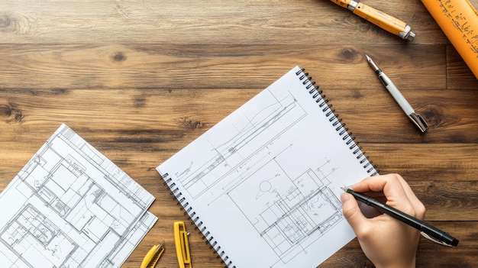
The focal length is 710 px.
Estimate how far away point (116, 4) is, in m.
0.870
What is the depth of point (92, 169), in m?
0.863
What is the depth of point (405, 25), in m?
0.860
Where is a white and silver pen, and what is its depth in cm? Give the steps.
Position in the image: (398, 97)
Edges: (365, 55), (425, 130)
Apparent size = √((425 − 365)² + (130 − 55)²) = 96 px
True size ≈ 11.6 cm
Depth = focal length × true size / apparent size = 710 × 11.6 / 96 = 85.8 cm
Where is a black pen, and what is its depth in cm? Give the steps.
Position in the image: (405, 217)
Edges: (342, 188), (457, 243)
Apparent size = √((457 − 342)² + (243 − 188)²) = 127 px
True size ≈ 13.8 cm
Depth = focal length × true size / apparent size = 710 × 13.8 / 127 = 77.1 cm
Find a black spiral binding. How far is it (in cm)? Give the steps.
Position in the image: (336, 121)
Edges: (298, 70), (374, 175)
Apparent size = √((374 − 298)² + (175 − 70)²) = 130 px
True size ≈ 15.6 cm
Depth = focal length × true size / apparent size = 710 × 15.6 / 130 = 85.2 cm
